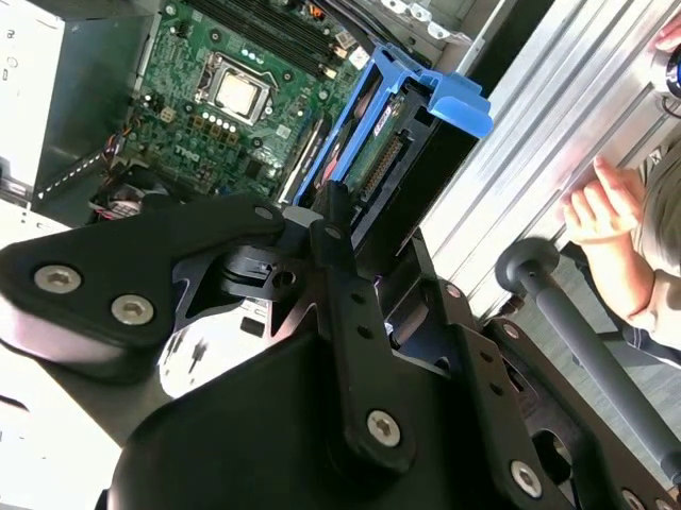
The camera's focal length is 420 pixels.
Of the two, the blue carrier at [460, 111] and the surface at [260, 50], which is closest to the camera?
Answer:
the blue carrier at [460, 111]
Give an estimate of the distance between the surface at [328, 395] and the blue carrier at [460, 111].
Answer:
8.9 centimetres
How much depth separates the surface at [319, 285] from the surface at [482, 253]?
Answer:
44.0 centimetres
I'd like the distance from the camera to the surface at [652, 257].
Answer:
70.9 centimetres
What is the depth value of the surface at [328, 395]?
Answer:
7.1 centimetres
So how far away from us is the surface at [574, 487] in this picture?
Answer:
8.6 centimetres
